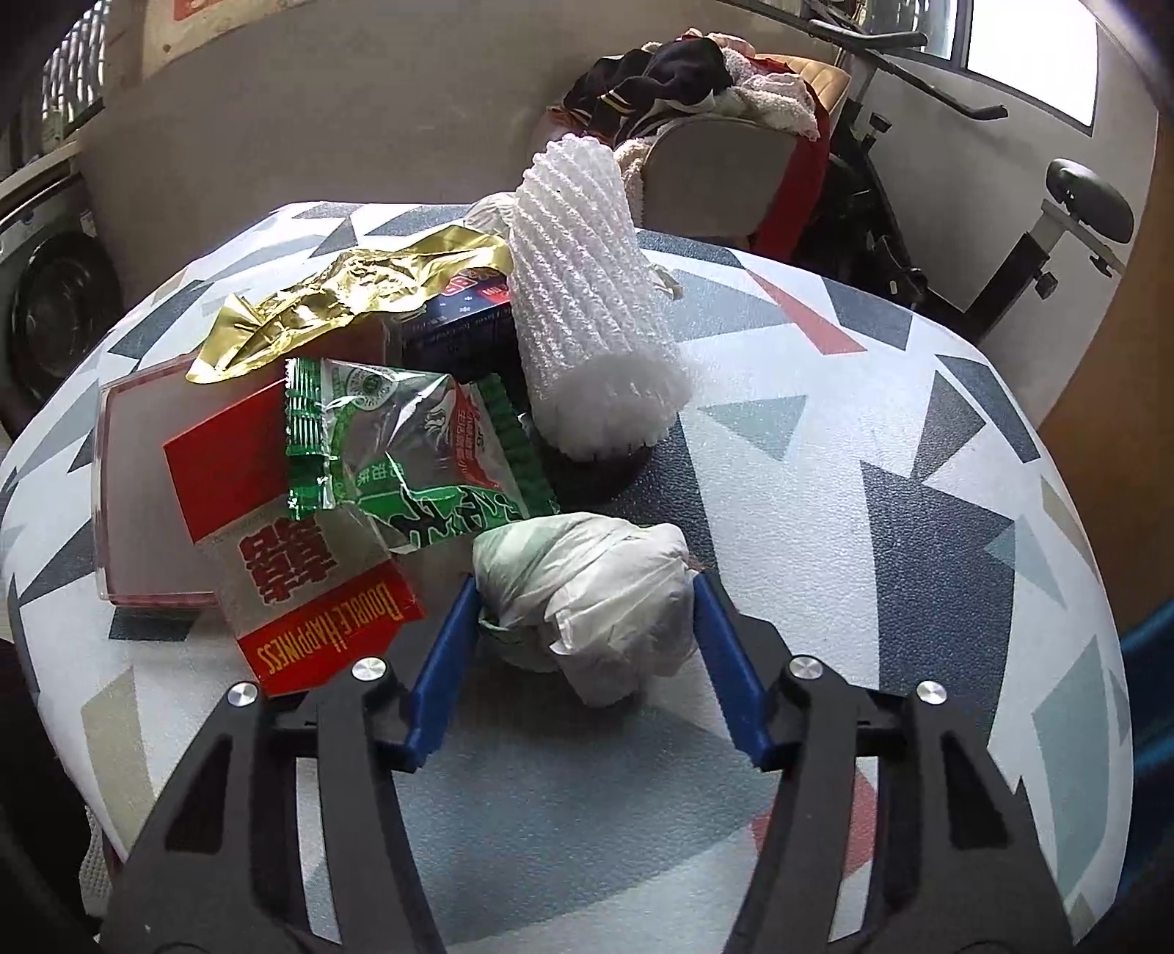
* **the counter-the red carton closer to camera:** The red carton.
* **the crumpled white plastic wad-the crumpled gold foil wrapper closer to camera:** The crumpled white plastic wad.
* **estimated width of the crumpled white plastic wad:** 2.2 inches.
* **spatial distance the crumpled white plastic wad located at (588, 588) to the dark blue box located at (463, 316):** 5.4 inches.
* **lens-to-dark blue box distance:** 7.3 inches.
